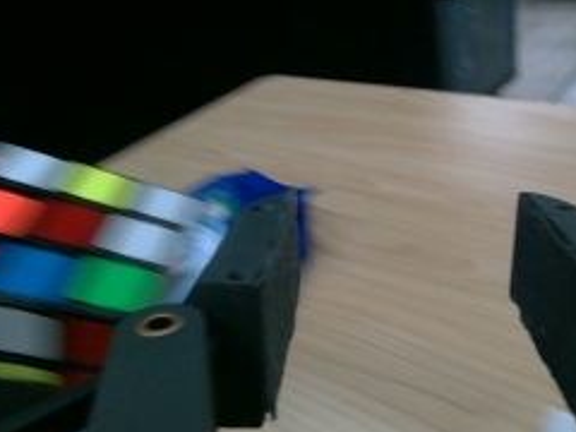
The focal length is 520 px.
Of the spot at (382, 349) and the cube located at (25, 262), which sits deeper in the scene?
the spot at (382, 349)

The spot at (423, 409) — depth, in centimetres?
24.5 centimetres

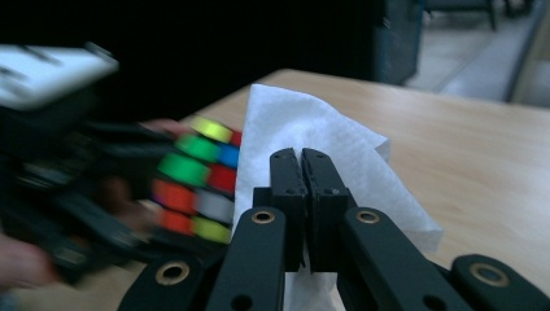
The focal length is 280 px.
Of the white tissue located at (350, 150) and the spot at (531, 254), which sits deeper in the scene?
the spot at (531, 254)

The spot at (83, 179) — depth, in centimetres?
16.0 centimetres

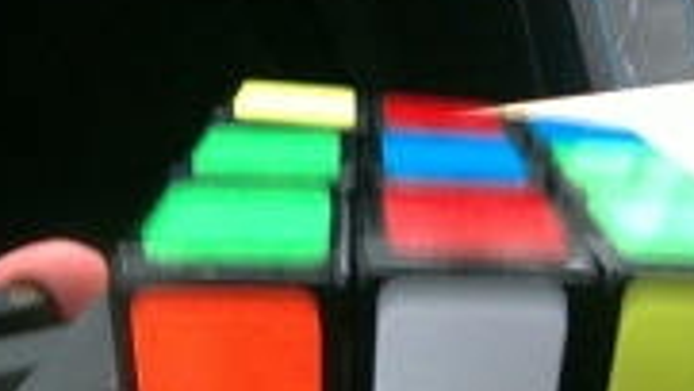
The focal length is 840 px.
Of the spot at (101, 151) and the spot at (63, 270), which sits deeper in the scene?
the spot at (101, 151)

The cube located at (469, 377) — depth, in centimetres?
6.9 centimetres

